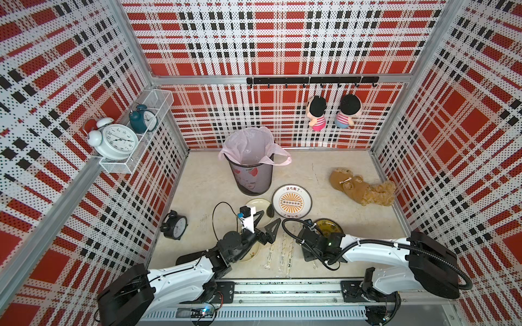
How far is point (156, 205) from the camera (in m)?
0.970
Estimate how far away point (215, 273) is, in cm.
59.2
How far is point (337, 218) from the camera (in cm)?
95.3
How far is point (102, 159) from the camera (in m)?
0.624
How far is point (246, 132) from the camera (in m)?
0.947
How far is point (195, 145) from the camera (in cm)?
126.8
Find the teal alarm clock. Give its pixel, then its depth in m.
(142, 120), 0.724 m
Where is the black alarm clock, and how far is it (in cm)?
(174, 226), 82.7 cm
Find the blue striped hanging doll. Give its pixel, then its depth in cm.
(351, 105), 93.4 cm
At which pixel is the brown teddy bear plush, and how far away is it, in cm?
(382, 193), 90.2 cm
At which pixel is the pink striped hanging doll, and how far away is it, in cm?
(315, 110), 97.1 cm
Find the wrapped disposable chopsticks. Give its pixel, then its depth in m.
(290, 252), 0.848 m
